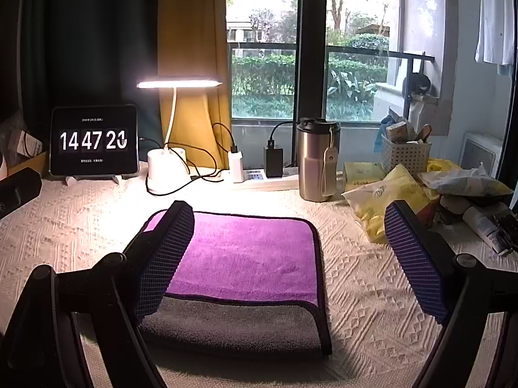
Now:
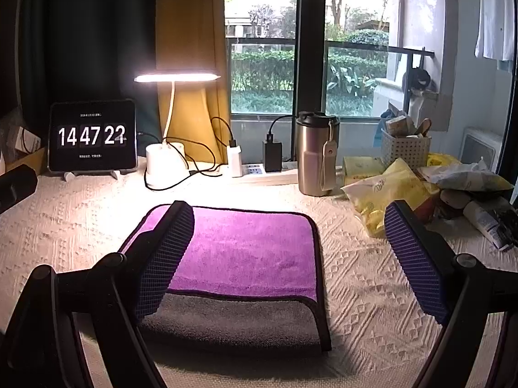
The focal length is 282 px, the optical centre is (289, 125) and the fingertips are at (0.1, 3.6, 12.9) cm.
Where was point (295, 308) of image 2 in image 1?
[297, 312]
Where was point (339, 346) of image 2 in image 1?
[339, 350]
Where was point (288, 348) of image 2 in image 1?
[289, 351]
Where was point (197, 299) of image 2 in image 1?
[200, 303]
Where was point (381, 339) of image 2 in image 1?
[381, 343]
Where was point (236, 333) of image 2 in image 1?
[238, 337]
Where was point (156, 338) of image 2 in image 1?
[158, 342]
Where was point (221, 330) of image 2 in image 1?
[223, 334]
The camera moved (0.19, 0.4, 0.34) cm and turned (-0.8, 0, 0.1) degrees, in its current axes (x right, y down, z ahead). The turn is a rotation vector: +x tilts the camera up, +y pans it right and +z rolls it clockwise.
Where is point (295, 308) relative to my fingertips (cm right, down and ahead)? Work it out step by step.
Same point in image 1: (297, 312)
Lens distortion: too large to triangulate
Depth by eye: about 27.1 cm
Right of the camera: about 0.8 cm
Down from the camera: about 20.7 cm
Offset = (right, down, depth) - fingertips = (0.8, 20.7, 27.1) - (0.1, 3.6, 12.9) = (0.7, 17.1, 14.2) cm
Between the fingers? no
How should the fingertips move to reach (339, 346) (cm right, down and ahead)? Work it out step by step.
Same point in image 1: (339, 350)
Lens distortion: too large to triangulate
Depth by eye: about 22.4 cm
Right of the camera: about 5.2 cm
Down from the camera: about 23.2 cm
Offset = (right, down, depth) - fingertips = (5.2, 23.2, 22.4) - (0.1, 3.6, 12.9) = (5.1, 19.6, 9.5) cm
Between the fingers? no
